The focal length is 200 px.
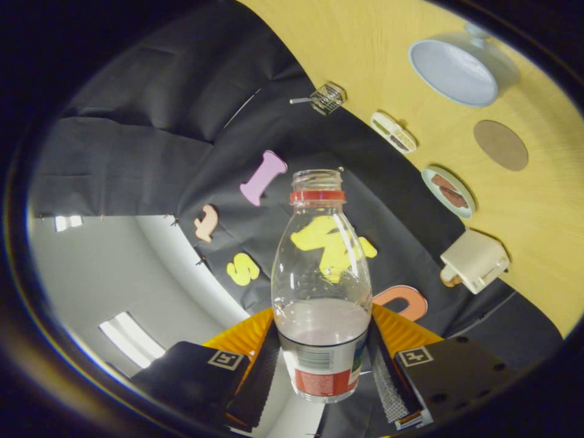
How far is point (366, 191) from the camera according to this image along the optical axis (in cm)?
72.3

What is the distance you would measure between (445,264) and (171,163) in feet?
5.031

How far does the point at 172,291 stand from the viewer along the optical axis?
4.330 ft

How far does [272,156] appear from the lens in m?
0.899

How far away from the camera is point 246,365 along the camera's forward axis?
6.3 cm

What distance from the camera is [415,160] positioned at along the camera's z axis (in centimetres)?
50.4

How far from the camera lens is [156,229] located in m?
1.529

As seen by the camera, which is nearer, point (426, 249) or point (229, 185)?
point (426, 249)

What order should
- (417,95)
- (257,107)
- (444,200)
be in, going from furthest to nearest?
(257,107)
(444,200)
(417,95)

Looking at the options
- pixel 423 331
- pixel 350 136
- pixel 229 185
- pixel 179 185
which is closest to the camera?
pixel 423 331

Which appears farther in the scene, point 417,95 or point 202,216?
point 202,216

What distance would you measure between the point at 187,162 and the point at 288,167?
68.6 centimetres

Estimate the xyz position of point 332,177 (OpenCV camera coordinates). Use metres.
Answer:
(0.022, -0.026, 0.106)

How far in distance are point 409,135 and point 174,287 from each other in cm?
183.7

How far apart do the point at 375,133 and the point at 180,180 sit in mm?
1192

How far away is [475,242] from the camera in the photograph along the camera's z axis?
1.269ft

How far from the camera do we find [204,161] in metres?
1.136

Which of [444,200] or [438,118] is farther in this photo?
[444,200]

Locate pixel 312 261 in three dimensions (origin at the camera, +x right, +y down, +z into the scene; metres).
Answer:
(0.010, 0.025, 0.098)

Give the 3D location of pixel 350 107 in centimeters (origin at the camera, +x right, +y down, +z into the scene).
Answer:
(17.4, -41.9, 53.5)

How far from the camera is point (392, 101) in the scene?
1.007 feet

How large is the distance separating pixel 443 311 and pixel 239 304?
129.4 centimetres

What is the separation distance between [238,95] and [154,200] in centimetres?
96.2
